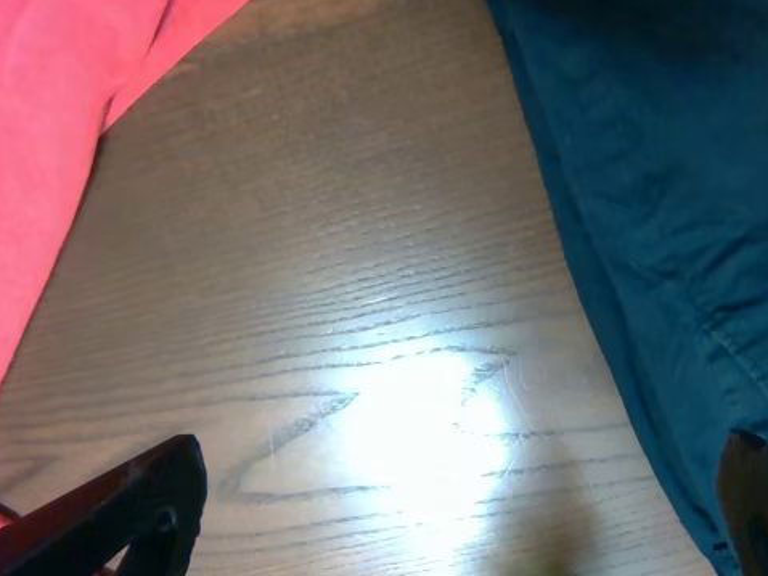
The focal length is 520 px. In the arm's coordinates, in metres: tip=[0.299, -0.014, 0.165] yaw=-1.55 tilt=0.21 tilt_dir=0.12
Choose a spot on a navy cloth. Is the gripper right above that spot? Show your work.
Navy cloth: at (752, 123)
Where the gripper would land: (466, 274)
Gap right in the image ≈ 0.124 m
Gap up in the image ≈ 0.073 m
Image right, in the arm's axes = (cos(yaw), sin(yaw)) = (cos(-1.55), sin(-1.55)) = (0.021, -1.000)
Image up, in the arm's axes = (-sin(yaw), cos(yaw)) = (1.000, 0.021)
Move = gap right · image right + gap up · image up = 0.124 · (0.021, -1.000) + 0.073 · (1.000, 0.021) = (0.076, -0.122) m
Target = tip + move = (0.299, -0.014) + (0.076, -0.122) = (0.375, -0.136) m
Distance to move = √(0.076² + (-0.122)²) = 0.144 m
Lined up (within 0.02 m)? 0.144 ≥ 0.02, so no
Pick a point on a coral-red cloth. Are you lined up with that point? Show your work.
Coral-red cloth: at (55, 58)
Where the gripper would land: (466, 274)
Gap right in the image ≈ -0.199 m
Gap up in the image ≈ 0.105 m
Image right, in the arm's axes = (cos(yaw), sin(yaw)) = (cos(-1.55), sin(-1.55)) = (0.021, -1.000)
Image up, in the arm's axes = (-sin(yaw), cos(yaw)) = (1.000, 0.021)
Move = gap right · image right + gap up · image up = -0.199 · (0.021, -1.000) + 0.105 · (1.000, 0.021) = (0.101, 0.201) m
Target = tip + move = (0.299, -0.014) + (0.101, 0.201) = (0.400, 0.187) m
Distance to move = √(0.101² + 0.201²) = 0.225 m
Lined up (within 0.02 m)? 0.225 ≥ 0.02, so no
